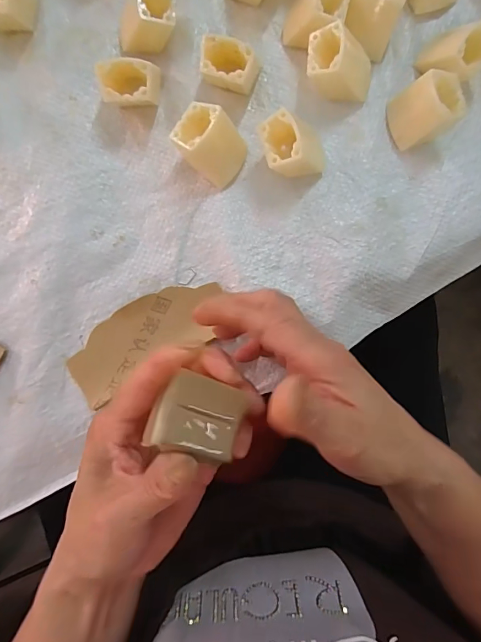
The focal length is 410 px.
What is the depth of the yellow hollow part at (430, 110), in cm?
28.5
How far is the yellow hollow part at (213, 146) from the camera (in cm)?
27.6
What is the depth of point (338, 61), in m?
0.267
